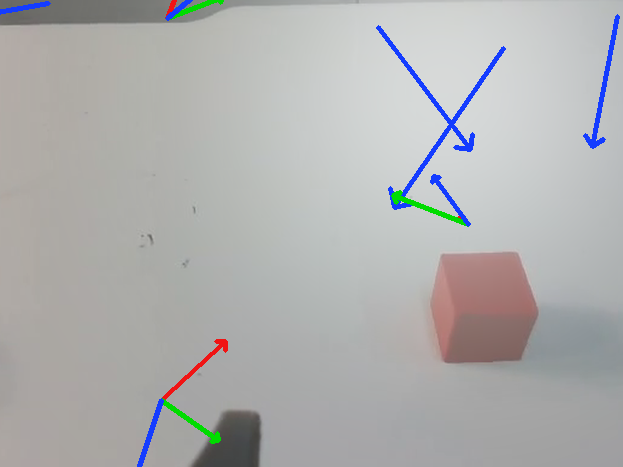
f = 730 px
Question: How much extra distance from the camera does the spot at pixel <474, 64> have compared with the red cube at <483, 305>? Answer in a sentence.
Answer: The camera's distance to the spot at pixel <474, 64> is greater than its distance to the red cube at <483, 305> by 0.266m.

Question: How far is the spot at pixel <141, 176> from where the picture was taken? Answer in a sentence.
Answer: The spot at pixel <141, 176> has a depth from the camera of 0.585m.

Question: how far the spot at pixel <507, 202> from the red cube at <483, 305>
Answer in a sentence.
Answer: The straight-line distance between the spot at pixel <507, 202> and the red cube at <483, 305> is 0.158m.

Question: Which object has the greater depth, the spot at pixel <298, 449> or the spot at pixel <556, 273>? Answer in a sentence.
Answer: Seen from the camera, of the spot at pixel <298, 449> and the spot at pixel <556, 273> the further one is the spot at pixel <556, 273>.

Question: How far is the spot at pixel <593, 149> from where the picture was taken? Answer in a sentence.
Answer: From where the picture was taken, the spot at pixel <593, 149> is about 0.611m away.

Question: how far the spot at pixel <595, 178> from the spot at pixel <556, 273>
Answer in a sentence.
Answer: In the real scene, the spot at pixel <595, 178> and the spot at pixel <556, 273> are separated by 0.112m, point to point.

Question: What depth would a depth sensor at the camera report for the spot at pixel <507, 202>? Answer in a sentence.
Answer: From where the picture was taken, the spot at pixel <507, 202> is about 0.566m away.

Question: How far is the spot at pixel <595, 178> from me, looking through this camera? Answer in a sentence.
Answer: The z-distance from the camera to the spot at pixel <595, 178> is 0.587m.

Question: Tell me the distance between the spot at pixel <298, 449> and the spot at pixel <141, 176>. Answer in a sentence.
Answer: The spot at pixel <141, 176> lies at a distance from the spot at pixel <298, 449> of about 0.270m.

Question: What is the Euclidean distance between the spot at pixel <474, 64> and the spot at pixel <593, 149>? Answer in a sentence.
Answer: The straight-line distance between the spot at pixel <474, 64> and the spot at pixel <593, 149> is 0.145m.

